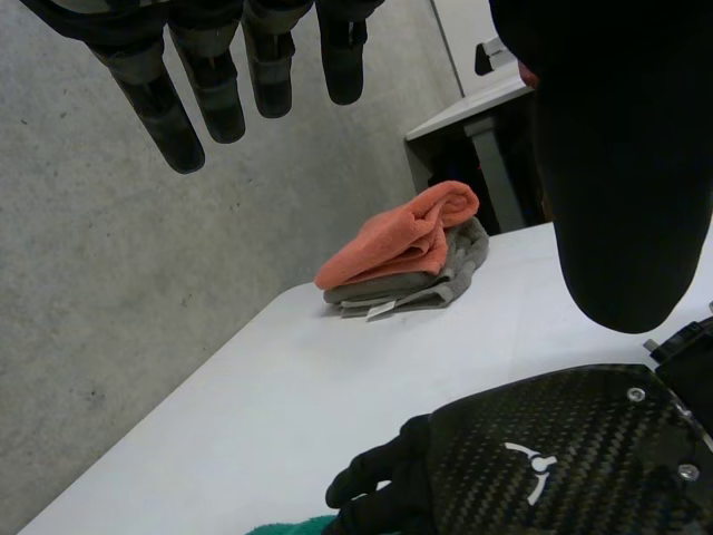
Operator: Tell me whether pixel (626, 353) is closer to the camera than pixel (384, 225). True or false?
Robot: true
Operator: Tell me whether the orange towel at (407, 234) is closer to the camera than pixel (361, 173). True or false?
Robot: true
Operator: Tell me whether pixel (96, 229) is closer to the camera than pixel (145, 490). True or false?
Robot: false
Operator: Tell me whether pixel (235, 508) is closer to the camera than pixel (250, 349). True or false?
Robot: true
Operator: Could you tell me how far apart pixel (235, 508) and the orange towel at (407, 234) really are?
Robot: They're about 350 mm apart.
